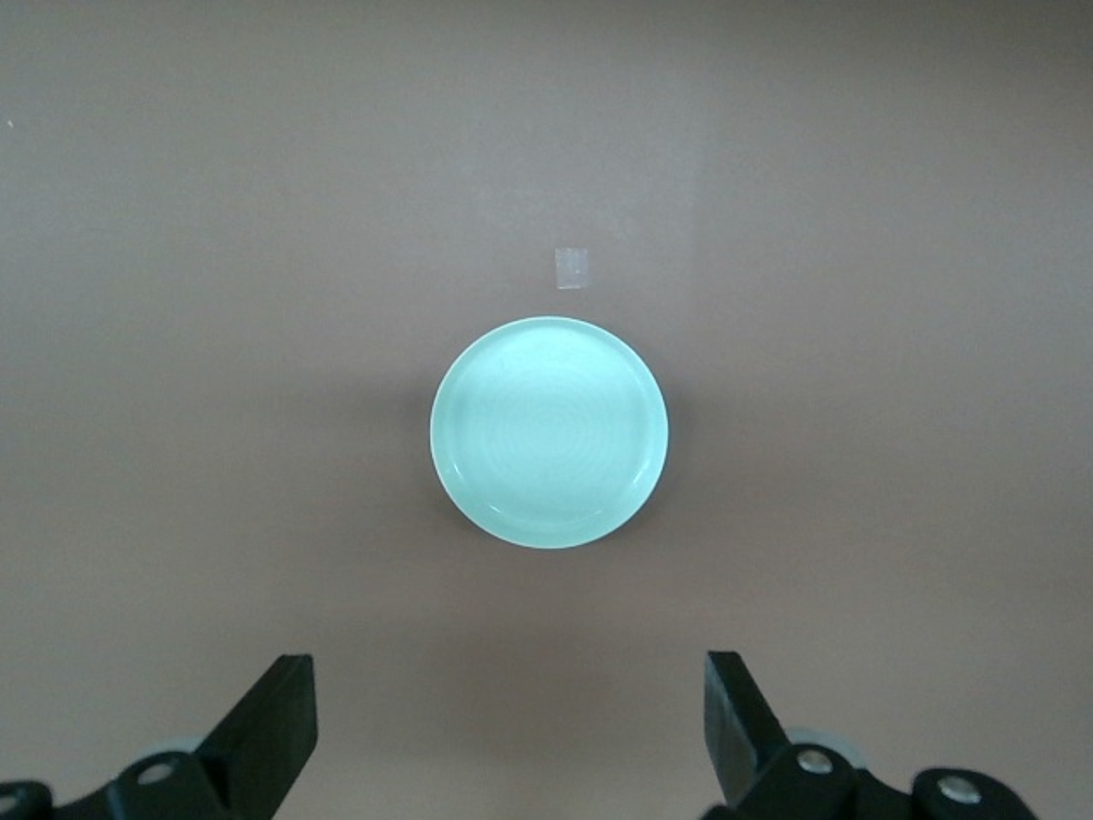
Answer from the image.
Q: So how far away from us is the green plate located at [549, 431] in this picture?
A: 20.7 inches
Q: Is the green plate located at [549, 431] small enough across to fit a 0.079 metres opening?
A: no
